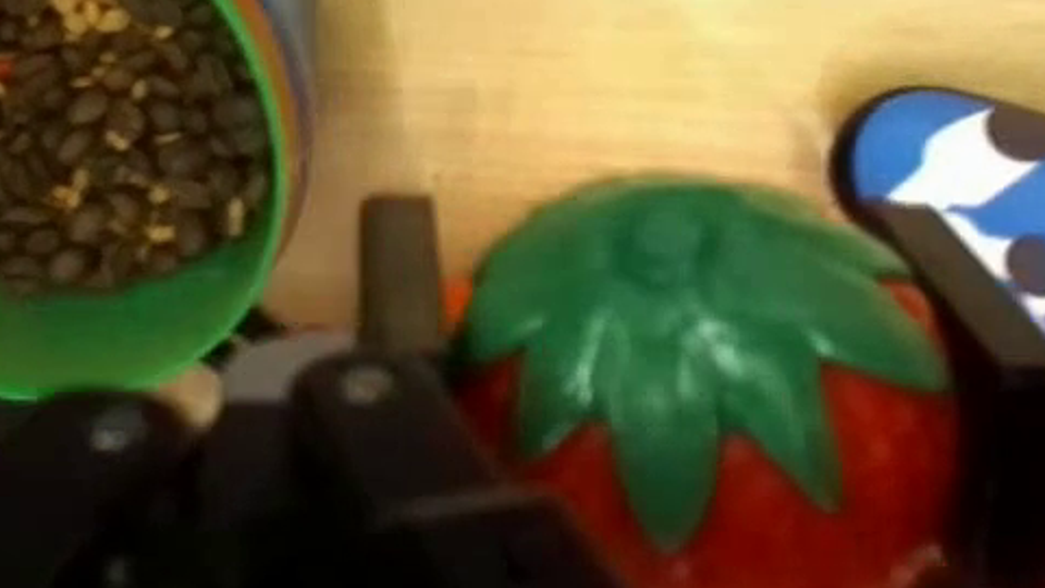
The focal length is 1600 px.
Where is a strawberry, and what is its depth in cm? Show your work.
Pixel: (702, 377)
Endpoints: (555, 203), (901, 577)
Size in the image = sqrt((901 - 555)**2 + (577 - 203)**2) = 510 px
Physical size ~ 4.3 cm
Distance from the camera = focal length * physical size / size in the image = 1600 * 4.3 / 510 = 13.5 cm
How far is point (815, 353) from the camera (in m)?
0.130
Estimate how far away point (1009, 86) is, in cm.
30.9
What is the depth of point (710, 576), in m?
0.126
